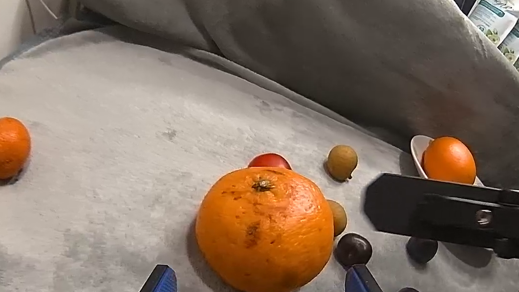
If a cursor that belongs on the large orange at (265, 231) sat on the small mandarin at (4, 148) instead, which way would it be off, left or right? Left
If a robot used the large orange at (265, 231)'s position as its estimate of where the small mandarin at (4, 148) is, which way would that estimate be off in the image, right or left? Right
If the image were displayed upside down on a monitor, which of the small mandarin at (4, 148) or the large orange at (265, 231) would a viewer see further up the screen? The large orange
